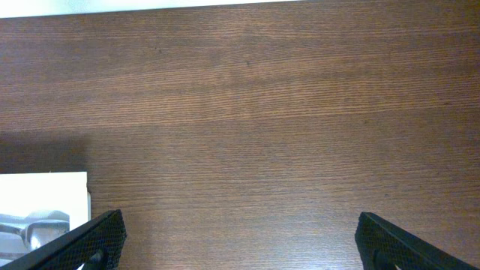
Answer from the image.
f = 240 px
1. The spoon seen at (42, 231): how far above or below the gripper axis, as the wrist camera sees it? Answer in cm. Return JSON. Use signs: + is down.
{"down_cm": 14.9}
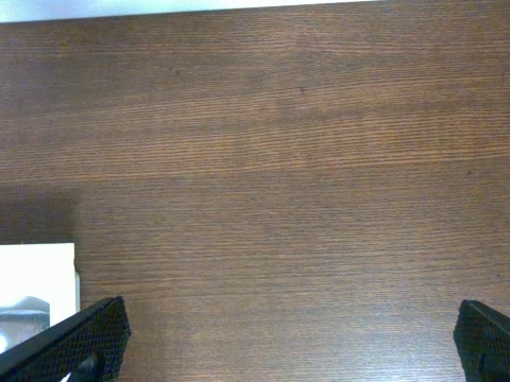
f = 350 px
2. The spoon seen at (13, 325): how far above or below the gripper axis, as the wrist camera sees it? Answer in cm. Return JSON. Count down as positive.
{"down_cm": 14.9}
